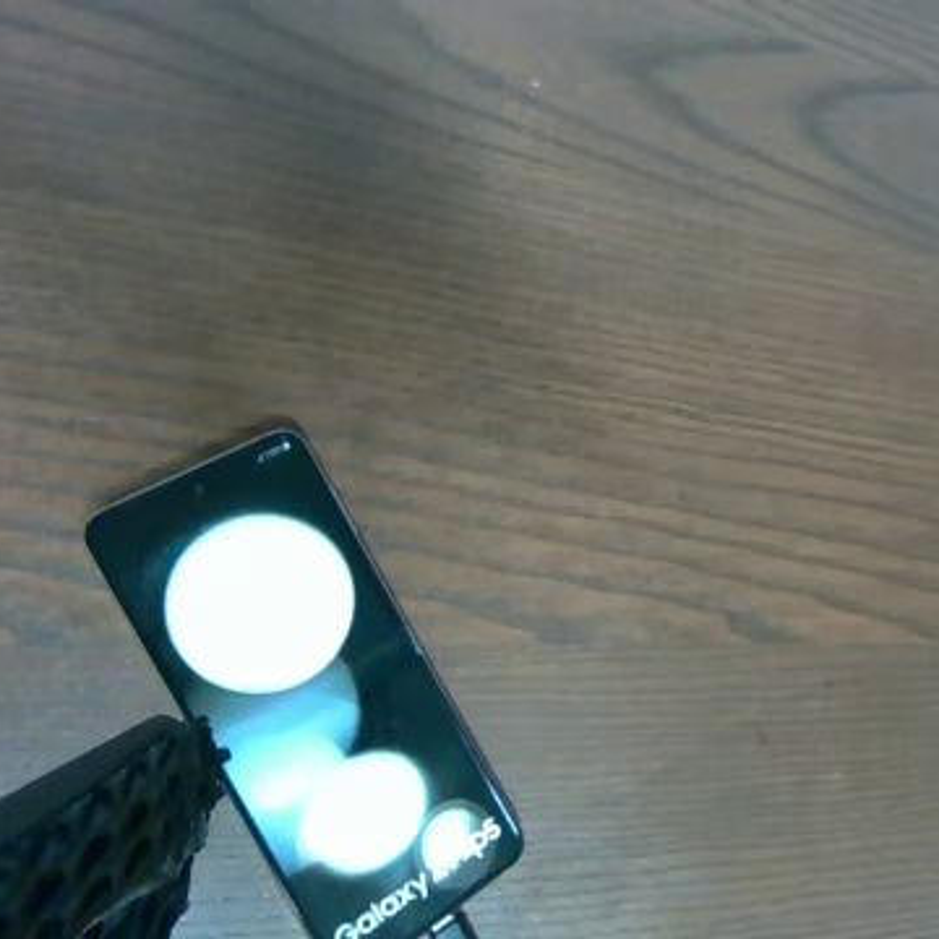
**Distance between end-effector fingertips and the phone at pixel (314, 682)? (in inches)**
From the end effector fingertips to the phone at pixel (314, 682) it is 7.6 inches.

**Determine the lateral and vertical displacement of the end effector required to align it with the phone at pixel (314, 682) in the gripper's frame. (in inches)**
Aligning the claw with the phone at pixel (314, 682) in the end effector's frame takes 3.4 inches left and 4.1 inches down.

